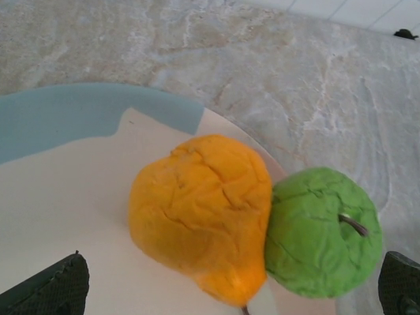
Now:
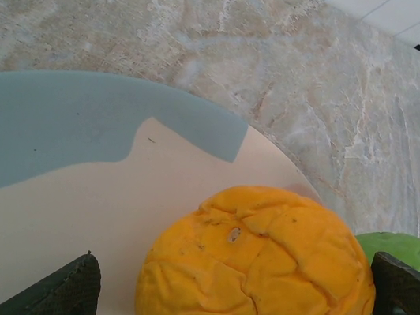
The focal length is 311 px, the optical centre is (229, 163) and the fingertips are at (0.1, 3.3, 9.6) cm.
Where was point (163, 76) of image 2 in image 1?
[141, 82]
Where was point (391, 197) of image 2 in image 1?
[357, 160]
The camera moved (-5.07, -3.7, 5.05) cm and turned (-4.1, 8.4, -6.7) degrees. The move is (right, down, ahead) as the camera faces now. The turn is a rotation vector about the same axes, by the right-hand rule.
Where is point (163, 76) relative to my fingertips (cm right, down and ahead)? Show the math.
Match in image 1: (141, 82)
Lens distortion: small
Corrected for the turn = (141, 82) rotated by (4.1, -8.4, 6.7) degrees = (99, 39)
Parallax in x = 99 - 163 = -64 px
Pixels from centre = 99 - 229 = -130 px
Depth = (focal length * move right - pixels from centre * move ahead) / parallax = (311 * (-5.07) - (-130) * 5.05) / (-64) = (-1576.77 - (-656.5)) / (-64) = -920.27 / (-64) = 14.4 cm
Right of the camera = (x - centre x) * depth / focal length = (163 - 229) * 14.4 / 311 = -3.1 cm
Down from the camera = (y - centre y) * depth / focal length = (76 - 163) * 14.4 / 311 = -4.0 cm
Offset = (right, down, depth) - fingertips = (-3.1, -4.0, 14.4) - (0.1, 3.3, 9.6) = (-3.2, -7.3, 4.8) cm
Between the fingers? no
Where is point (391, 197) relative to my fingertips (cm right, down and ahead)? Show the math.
Match in image 1: (357, 160)
Lens distortion: small
Corrected for the turn = (357, 160) rotated by (4.1, -8.4, 6.7) degrees = (307, 150)
Parallax in x = 307 - 391 = -84 px
Pixels from centre = 307 - 229 = 78 px
Depth = (focal length * move right - pixels from centre * move ahead) / parallax = (311 * (-5.07) - 78 * 5.05) / (-84) = (-1576.77 - 393.9) / (-84) = -1970.67 / (-84) = 23.5 cm
Right of the camera ≈ 12.4 cm
Down from the camera ≈ 2.6 cm
Offset = (right, down, depth) - fingertips = (12.4, 2.6, 23.5) - (0.1, 3.3, 9.6) = (12.3, -0.7, 13.9) cm
Between the fingers? no
